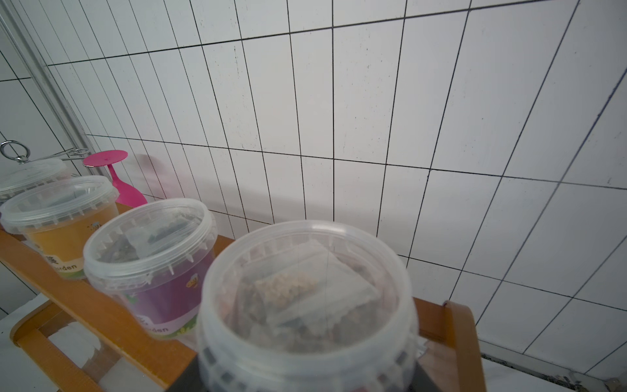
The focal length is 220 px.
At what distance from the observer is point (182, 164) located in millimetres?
515

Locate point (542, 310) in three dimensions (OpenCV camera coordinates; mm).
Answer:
(352, 157, 323)

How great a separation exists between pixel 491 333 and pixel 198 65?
0.660 m

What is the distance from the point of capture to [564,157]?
9.23 inches

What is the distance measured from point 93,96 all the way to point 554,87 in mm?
825

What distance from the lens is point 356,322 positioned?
0.241 feet

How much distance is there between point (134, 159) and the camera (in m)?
0.589

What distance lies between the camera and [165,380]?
0.409ft

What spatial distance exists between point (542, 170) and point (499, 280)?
0.557ft

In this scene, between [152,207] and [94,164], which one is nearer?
[152,207]

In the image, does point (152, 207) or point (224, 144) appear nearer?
point (152, 207)

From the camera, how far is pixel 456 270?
354 mm

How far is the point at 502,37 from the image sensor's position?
212mm

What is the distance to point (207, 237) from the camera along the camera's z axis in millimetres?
134

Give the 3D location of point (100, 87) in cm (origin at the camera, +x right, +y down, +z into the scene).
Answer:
(-46.8, -23.3, 50.1)

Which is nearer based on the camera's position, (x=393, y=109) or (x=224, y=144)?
(x=393, y=109)

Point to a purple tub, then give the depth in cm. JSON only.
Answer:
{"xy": [149, 265], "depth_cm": 11.2}

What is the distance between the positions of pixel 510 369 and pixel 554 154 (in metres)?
0.329
